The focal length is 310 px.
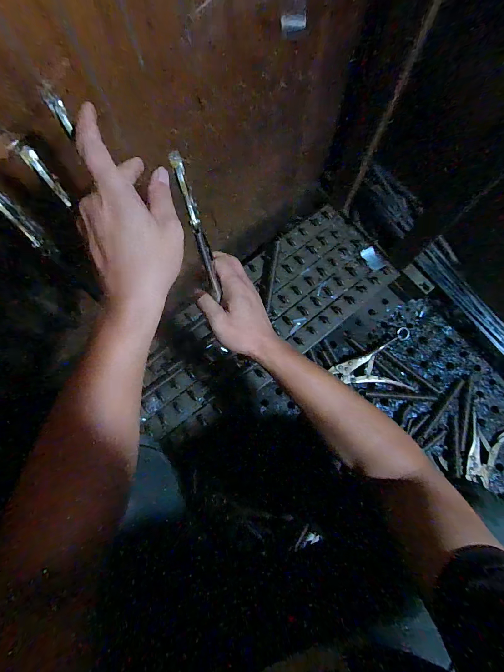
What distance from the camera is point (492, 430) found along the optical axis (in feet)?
2.635

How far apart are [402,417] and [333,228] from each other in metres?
0.542

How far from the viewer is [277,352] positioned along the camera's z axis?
40.3 centimetres

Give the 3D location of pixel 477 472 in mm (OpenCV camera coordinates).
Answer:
(562, 341, 771)

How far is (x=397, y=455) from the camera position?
0.348 m

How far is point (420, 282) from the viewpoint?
0.855m

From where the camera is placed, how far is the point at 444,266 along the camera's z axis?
2.747ft

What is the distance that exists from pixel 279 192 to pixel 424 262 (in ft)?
1.414

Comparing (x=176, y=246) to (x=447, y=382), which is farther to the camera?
(x=447, y=382)

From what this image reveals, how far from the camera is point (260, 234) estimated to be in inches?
32.37

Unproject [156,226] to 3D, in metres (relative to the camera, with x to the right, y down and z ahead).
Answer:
(-0.080, -0.092, 0.258)

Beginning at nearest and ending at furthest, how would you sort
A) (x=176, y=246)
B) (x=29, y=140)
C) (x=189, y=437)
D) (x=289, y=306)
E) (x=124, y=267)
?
(x=124, y=267)
(x=176, y=246)
(x=29, y=140)
(x=189, y=437)
(x=289, y=306)

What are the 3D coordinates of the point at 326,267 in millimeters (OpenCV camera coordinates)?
(202, -187, 842)

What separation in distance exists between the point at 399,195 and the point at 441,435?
2.061 feet

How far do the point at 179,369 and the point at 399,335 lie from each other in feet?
1.971

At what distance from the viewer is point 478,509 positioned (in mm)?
772

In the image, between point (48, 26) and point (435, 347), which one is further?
point (435, 347)

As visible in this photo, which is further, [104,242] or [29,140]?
[29,140]

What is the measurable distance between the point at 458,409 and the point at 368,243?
502 mm

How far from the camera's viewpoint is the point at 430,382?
0.839 meters

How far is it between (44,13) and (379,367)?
87.9 cm

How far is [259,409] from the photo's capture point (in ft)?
2.375

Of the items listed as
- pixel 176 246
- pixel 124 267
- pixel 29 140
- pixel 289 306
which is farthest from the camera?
pixel 289 306
